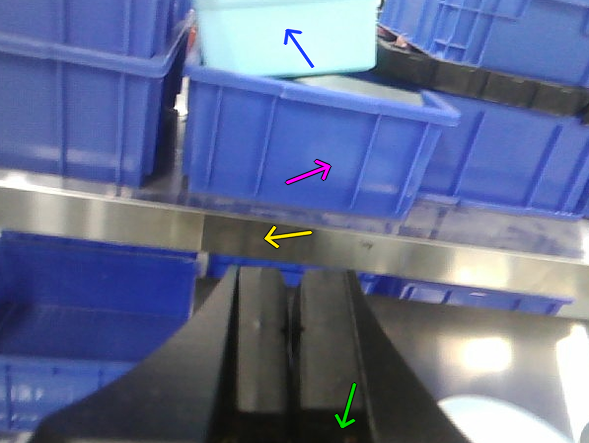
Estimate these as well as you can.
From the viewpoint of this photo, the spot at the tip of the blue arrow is 56.6 cm away.
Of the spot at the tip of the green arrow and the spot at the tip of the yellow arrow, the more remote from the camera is the spot at the tip of the yellow arrow.
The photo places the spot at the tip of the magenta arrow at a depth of 61.3 cm.
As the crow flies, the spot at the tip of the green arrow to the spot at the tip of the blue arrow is 55.6 cm.
